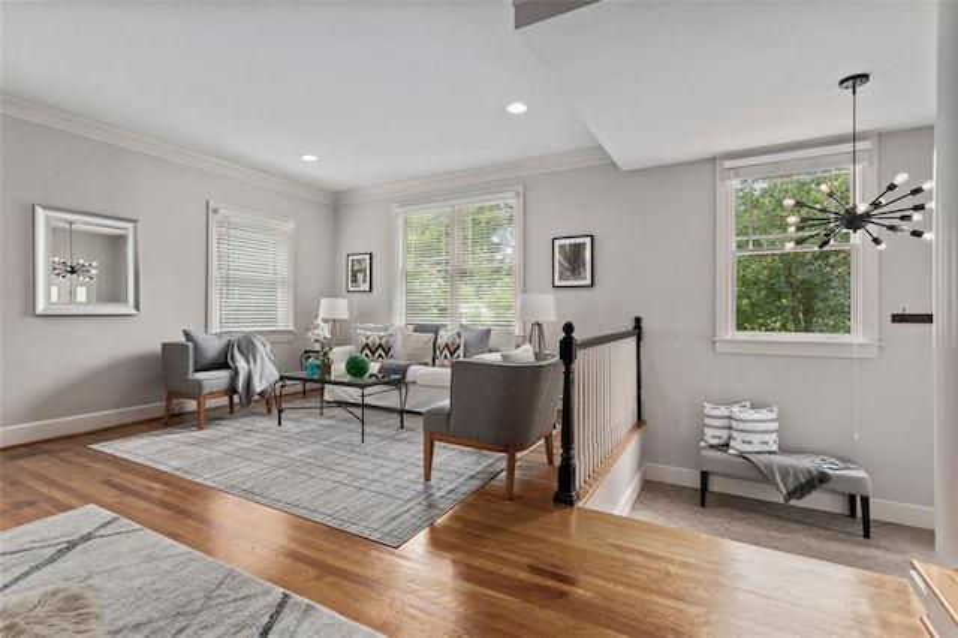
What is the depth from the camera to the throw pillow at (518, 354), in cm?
299.8
